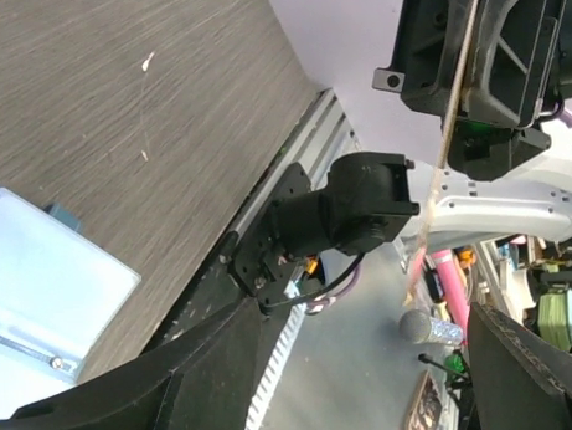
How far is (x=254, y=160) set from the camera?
58.4cm

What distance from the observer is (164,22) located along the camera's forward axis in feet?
1.702

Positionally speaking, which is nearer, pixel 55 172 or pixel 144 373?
pixel 144 373

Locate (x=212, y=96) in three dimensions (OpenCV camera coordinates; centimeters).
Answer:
(-6.9, -11.6, 55.2)

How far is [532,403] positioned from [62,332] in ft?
1.006

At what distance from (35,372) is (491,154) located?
12.02 inches

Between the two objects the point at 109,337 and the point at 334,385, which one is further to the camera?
the point at 334,385

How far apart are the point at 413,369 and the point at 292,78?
462 millimetres

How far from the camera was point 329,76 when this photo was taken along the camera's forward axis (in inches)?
31.28

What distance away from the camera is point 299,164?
644mm

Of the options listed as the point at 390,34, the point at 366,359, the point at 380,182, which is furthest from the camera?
the point at 390,34

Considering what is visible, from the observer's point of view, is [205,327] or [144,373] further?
[205,327]

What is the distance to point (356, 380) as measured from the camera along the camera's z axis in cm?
63.8

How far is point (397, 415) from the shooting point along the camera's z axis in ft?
2.328

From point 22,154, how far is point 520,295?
4.477 feet

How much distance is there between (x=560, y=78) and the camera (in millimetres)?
304

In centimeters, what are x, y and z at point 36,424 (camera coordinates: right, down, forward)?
(-2.8, 2.4, 6.5)

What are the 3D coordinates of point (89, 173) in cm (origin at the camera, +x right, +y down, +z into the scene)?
(-13.4, -2.8, 40.1)

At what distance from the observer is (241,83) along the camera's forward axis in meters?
0.602

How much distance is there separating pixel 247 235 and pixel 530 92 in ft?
1.107

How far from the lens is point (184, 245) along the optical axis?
1.510ft

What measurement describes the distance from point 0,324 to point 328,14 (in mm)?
578

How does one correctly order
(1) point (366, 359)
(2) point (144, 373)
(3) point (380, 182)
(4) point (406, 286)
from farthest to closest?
(4) point (406, 286) → (1) point (366, 359) → (3) point (380, 182) → (2) point (144, 373)
